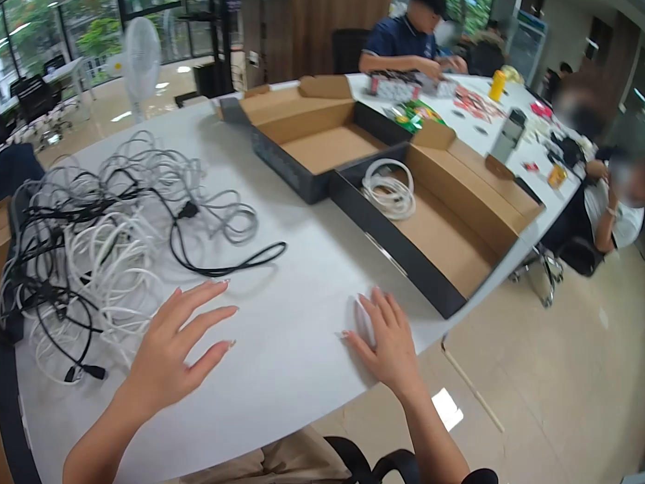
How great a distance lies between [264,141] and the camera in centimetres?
59.8

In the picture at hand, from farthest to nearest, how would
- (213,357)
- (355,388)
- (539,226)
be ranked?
(539,226) → (355,388) → (213,357)

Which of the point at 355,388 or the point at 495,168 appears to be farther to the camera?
the point at 495,168

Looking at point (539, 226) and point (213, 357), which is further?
point (539, 226)

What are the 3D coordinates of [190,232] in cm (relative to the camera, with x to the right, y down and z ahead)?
(-25.1, -1.9, 49.9)

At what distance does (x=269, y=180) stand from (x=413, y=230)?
318 millimetres

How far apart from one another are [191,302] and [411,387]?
29.5 cm

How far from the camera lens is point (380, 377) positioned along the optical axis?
353mm

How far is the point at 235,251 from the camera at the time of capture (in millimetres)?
479

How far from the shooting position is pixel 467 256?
51.0 cm

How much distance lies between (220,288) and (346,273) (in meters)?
0.26

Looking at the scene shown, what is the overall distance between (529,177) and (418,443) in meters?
0.90

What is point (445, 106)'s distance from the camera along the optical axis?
1026mm

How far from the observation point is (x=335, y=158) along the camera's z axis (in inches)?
21.53

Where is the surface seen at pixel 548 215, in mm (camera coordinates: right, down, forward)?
(700, -89, 665)

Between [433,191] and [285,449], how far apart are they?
2.137ft

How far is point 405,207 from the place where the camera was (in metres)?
0.58

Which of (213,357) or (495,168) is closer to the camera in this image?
(213,357)

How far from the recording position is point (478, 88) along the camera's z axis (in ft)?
4.16

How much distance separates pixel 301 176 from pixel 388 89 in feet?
2.17

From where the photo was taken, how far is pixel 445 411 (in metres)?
3.08

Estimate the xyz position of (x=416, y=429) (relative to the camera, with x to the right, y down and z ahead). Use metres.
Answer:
(0.140, 0.261, 0.321)

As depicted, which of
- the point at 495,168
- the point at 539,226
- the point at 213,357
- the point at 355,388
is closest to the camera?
the point at 213,357
